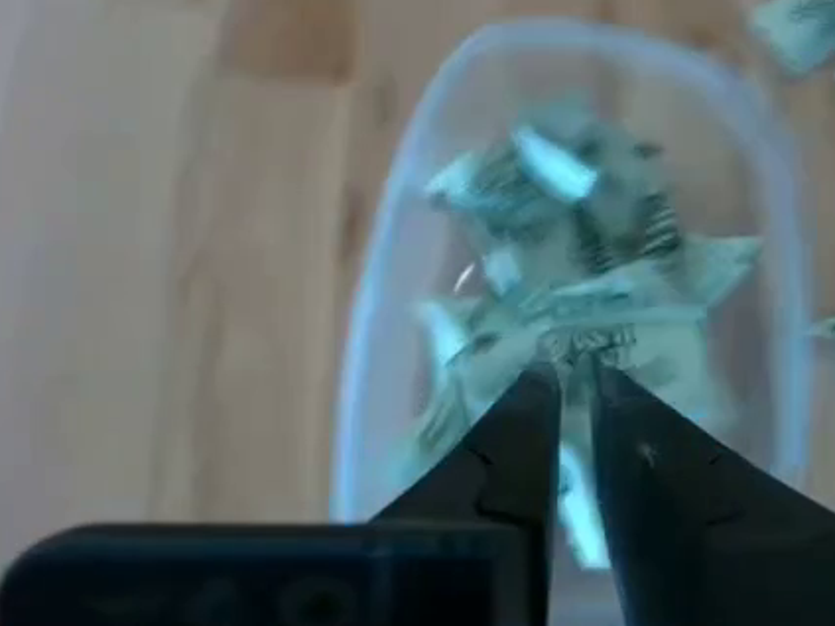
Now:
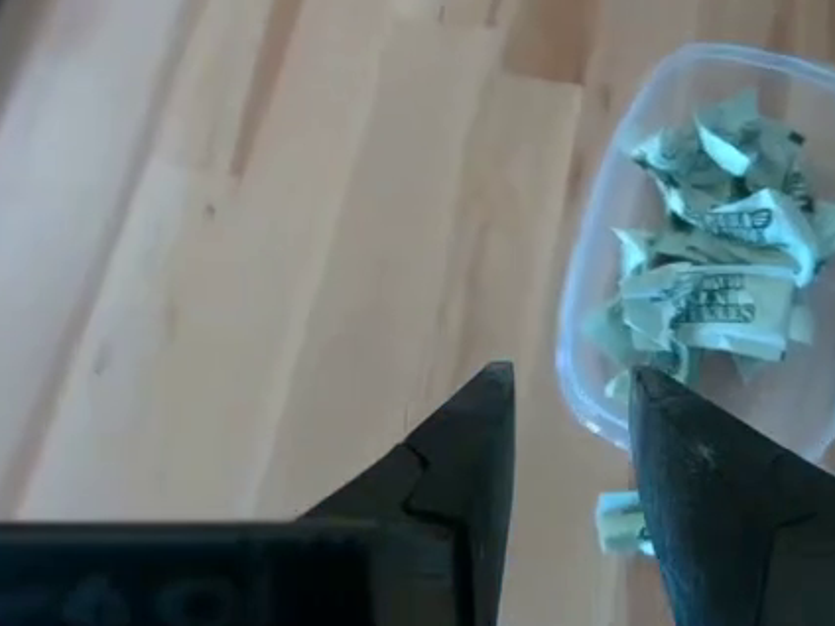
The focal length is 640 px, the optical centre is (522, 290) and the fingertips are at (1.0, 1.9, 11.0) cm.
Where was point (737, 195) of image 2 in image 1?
[581, 233]
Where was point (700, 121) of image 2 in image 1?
[519, 129]
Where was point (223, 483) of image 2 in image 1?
out of view
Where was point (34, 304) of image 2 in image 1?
out of view
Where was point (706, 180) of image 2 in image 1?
[534, 216]
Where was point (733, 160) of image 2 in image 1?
[571, 180]
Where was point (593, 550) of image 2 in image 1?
out of view
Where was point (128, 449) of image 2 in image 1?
out of view
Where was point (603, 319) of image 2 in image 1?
[412, 454]
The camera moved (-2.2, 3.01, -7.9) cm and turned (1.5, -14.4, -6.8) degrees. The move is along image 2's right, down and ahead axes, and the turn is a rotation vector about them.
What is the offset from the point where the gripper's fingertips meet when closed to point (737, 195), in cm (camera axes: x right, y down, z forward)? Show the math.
Same point in image 1: (581, 233)
Lens distortion: small
With the camera's turn undone = (581, 233) rotated by (-1.5, 14.4, 6.8) degrees = (756, 265)
Shift in y = 265 - 195 = 70 px
Pixels from centre = 265 - 290 = -25 px
Depth = (focal length × move down - pixels from centre × move ahead) / shift = (640 × 3.01 - (-25) × (-7.9)) / 70 = (1926.4 - 197.5) / 70 = 1728.9 / 70 = 24.7 cm
Right of the camera = (x - centre x) × depth / focal length = (737 - 522) × 24.7 / 640 = 8.3 cm
Down from the camera = (y - centre y) × depth / focal length = (195 - 290) × 24.7 / 640 = -3.7 cm
Offset = (right, down, depth) - fingertips = (8.3, -3.7, 24.7) - (1.0, 1.9, 11.0) = (7.3, -5.6, 13.7) cm
Between the fingers? no
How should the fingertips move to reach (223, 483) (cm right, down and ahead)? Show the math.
Same point in image 1: out of view, so can't triangulate
Estimated depth ≈ 23.7 cm
Right of the camera = (x - centre x) × depth / focal length = (223 - 522) × 23.7 / 640 = -11.1 cm
Down from the camera = (y - centre y) × depth / focal length = (483 - 290) × 23.7 / 640 = 7.1 cm
Offset = (right, down, depth) - fingertips = (-11.1, 7.1, 23.7) - (1.0, 1.9, 11.0) = (-12.1, 5.2, 12.7) cm
Between the fingers? no
